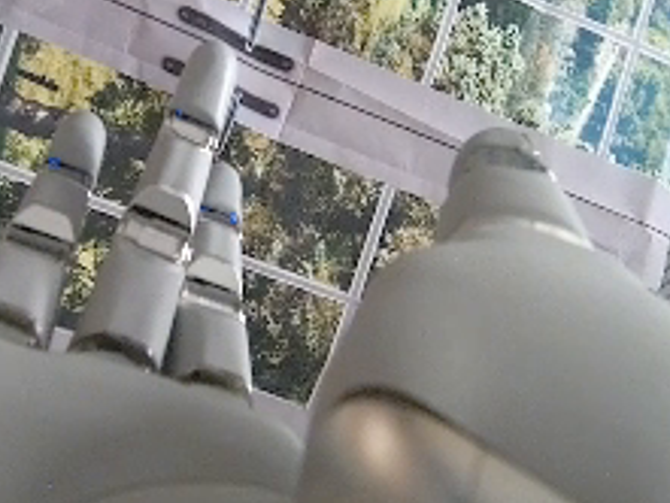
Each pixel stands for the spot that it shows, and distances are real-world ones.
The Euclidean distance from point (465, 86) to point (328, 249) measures 20 centimetres.
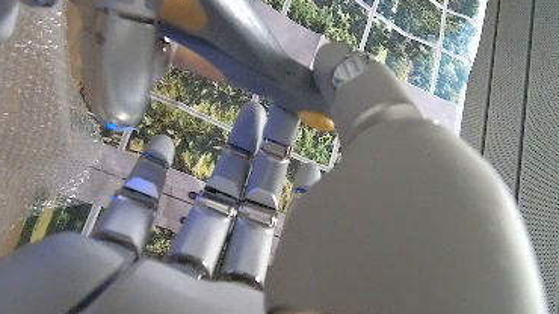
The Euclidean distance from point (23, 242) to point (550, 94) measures 178 centimetres.
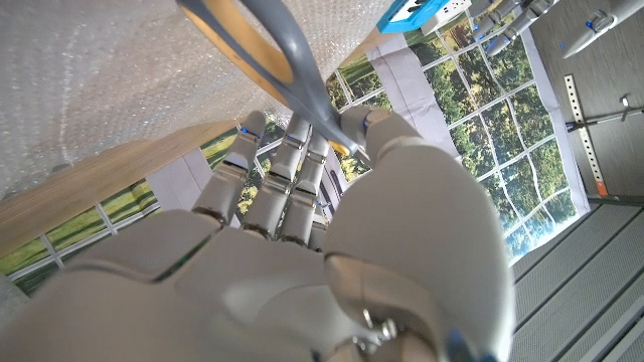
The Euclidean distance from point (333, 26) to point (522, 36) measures 82 centimetres.
